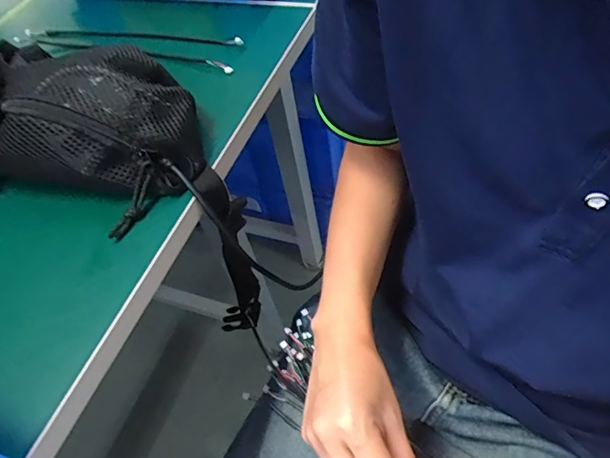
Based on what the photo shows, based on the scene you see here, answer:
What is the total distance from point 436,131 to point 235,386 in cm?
90.8

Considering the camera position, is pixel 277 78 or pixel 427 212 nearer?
pixel 427 212

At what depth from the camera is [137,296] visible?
0.991 ft

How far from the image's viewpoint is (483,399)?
15.14 inches

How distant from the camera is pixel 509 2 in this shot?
22.3 centimetres

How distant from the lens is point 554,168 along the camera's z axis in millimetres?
254

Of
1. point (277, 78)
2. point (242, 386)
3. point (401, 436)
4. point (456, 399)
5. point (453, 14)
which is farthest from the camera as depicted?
point (242, 386)

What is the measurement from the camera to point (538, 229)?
0.935 feet

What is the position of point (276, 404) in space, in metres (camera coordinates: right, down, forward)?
(-0.029, 0.177, 0.452)

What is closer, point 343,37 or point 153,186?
point 343,37

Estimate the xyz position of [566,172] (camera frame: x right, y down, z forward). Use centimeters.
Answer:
(14.6, -3.2, 25.1)

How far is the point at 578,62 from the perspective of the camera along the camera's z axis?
0.216 m

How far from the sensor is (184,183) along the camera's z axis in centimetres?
34.7

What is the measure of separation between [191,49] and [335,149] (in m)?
0.452

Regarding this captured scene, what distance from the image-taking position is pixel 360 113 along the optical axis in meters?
0.338

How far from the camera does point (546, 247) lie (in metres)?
0.288

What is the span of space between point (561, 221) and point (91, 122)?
0.321 m

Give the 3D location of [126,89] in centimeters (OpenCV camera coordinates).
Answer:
(-13.3, -10.4, 34.3)

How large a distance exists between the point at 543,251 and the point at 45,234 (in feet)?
1.183

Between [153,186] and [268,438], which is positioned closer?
[153,186]

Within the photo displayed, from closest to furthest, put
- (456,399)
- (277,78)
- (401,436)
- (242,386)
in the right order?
(401,436) → (456,399) → (277,78) → (242,386)

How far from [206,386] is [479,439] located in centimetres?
74.4

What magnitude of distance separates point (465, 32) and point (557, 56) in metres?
0.046
